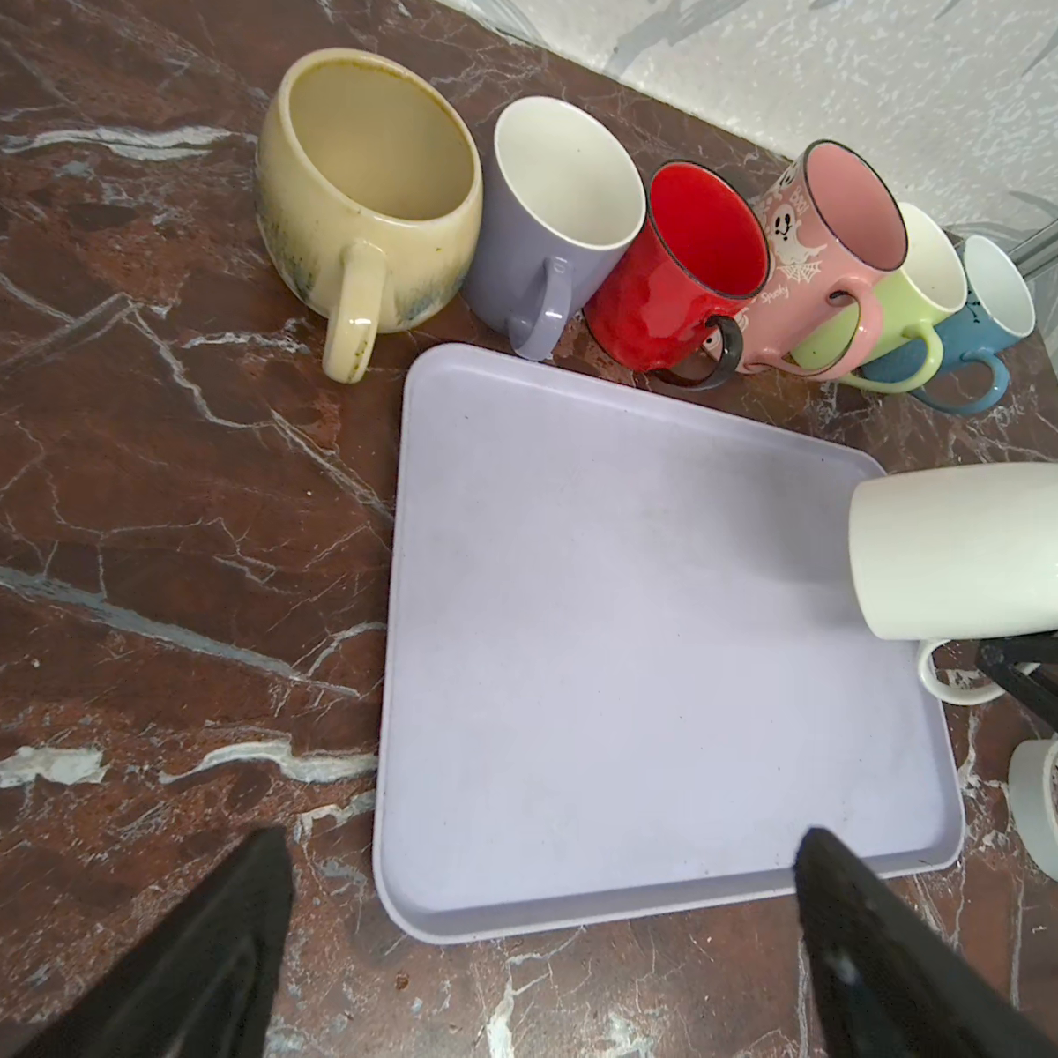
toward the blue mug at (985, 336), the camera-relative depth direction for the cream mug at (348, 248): farther
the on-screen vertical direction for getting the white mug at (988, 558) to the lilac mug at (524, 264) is up
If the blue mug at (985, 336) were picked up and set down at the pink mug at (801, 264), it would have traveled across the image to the left.
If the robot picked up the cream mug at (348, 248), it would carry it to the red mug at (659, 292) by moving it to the right in the frame.
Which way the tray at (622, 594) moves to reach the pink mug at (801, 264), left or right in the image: right.
